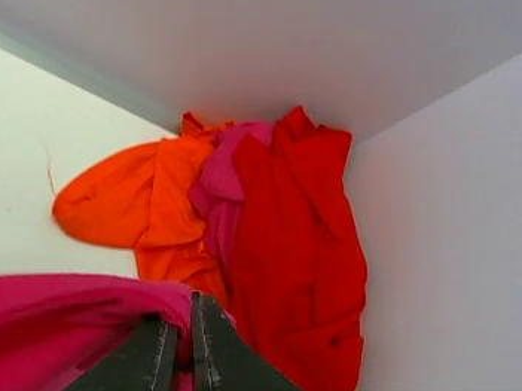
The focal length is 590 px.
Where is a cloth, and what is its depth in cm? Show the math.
Location: (296, 266)
Endpoints: (233, 246), (361, 253)
Size in pixels = √((361 - 233)² + (253 - 246)²) = 128 px
True size ≈ 12.6 cm
Depth = focal length × true size / size in pixels = 590 × 12.6 / 128 = 58.1 cm
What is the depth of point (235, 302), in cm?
59.2
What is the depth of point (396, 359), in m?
0.536
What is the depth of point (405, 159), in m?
0.625
